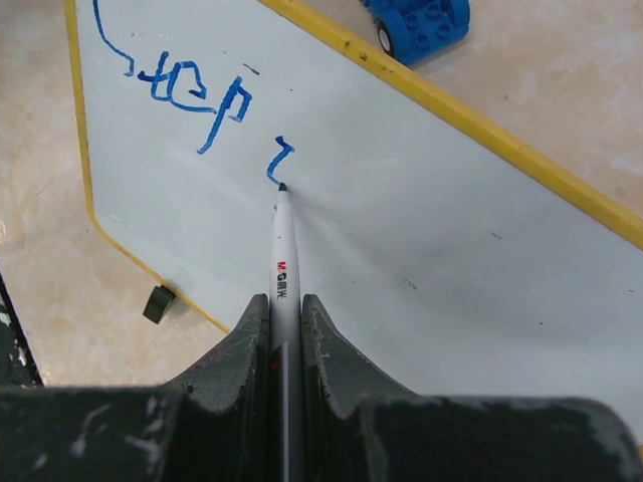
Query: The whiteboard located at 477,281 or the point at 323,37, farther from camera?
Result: The whiteboard located at 477,281.
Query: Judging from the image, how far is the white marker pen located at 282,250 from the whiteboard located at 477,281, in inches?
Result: Approximately 2.9 in.
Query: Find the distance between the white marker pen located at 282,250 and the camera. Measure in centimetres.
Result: Approximately 15.1 cm.
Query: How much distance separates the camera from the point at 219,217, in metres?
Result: Approximately 0.217 m.
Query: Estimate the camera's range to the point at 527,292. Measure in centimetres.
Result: Approximately 15.4 cm.
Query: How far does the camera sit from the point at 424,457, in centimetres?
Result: Approximately 3.1 cm.
